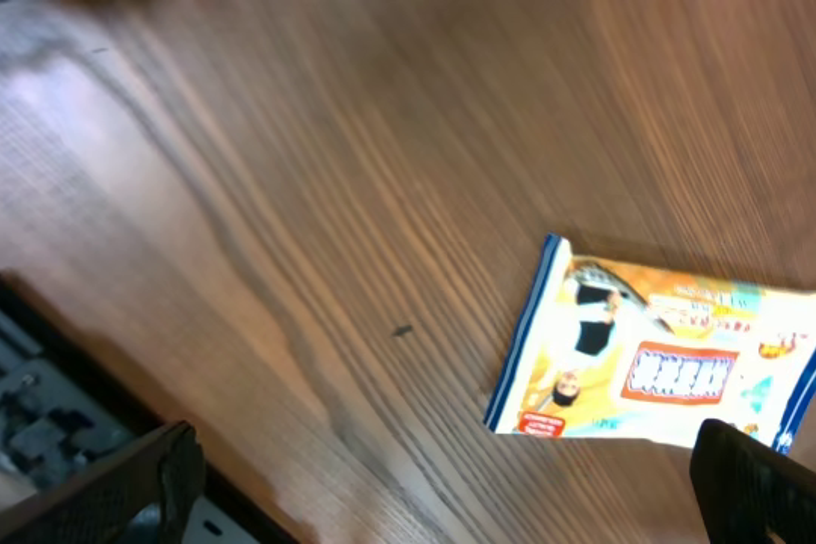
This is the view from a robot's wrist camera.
Q: What's the along-axis gap between the gripper tips and the packet at (653,349)? A rough figure will do. Spell it out.
A: Eighteen centimetres
Q: So is the packet at (653,349) left of the fingers, or right of them?
A: Right
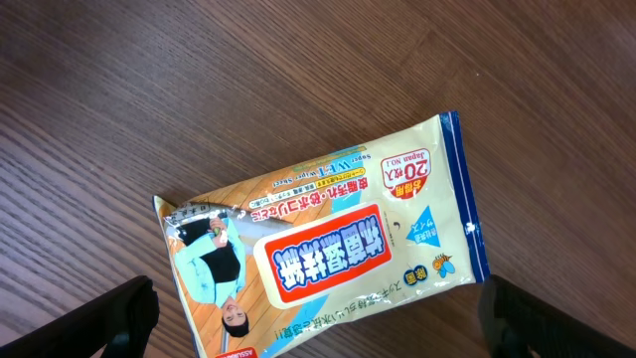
Q: What's the along-axis gap between the gripper tips and the packet? A rough figure will do. Spell it out.
A: Ten centimetres
Q: So is the packet left of the fingers, or right of them?
A: Right
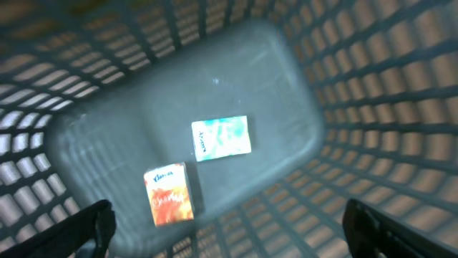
Q: What's the along-axis gap between the gripper tips and the red packet? A rough figure will do. Spell it out.
A: Seventeen centimetres
Q: So is the red packet left of the fingers, or right of them?
A: Left
